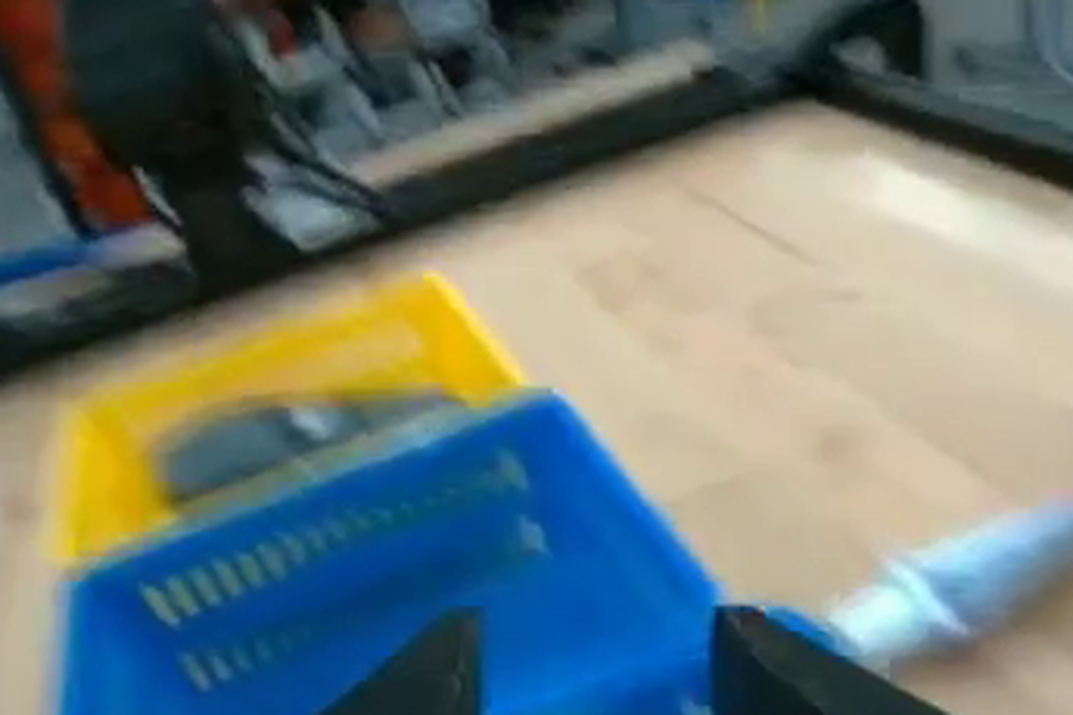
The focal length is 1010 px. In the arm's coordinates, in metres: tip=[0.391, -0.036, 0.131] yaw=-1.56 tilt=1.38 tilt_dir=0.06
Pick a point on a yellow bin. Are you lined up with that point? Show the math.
Yellow bin: pixel (399, 343)
Where the gripper would land if lowered vertically: below the image
Error right in the image ≈ -0.071 m
Error up in the image ≈ 0.281 m
Image right, in the arm's axes = (cos(yaw), sin(yaw)) = (cos(-1.56), sin(-1.56)) = (0.011, -1.000)
Image up, in the arm's axes = (-sin(yaw), cos(yaw)) = (1.000, 0.011)
Move = error right · image right + error up · image up = -0.071 · (0.011, -1.000) + 0.281 · (1.000, 0.011) = (0.280, 0.074) m
Target = tip + move = (0.391, -0.036) + (0.280, 0.074) = (0.671, 0.038) m
Distance to move = √(0.280² + 0.074²) = 0.290 m
Lined up (within 0.02 m)? 0.290 ≥ 0.02, so no
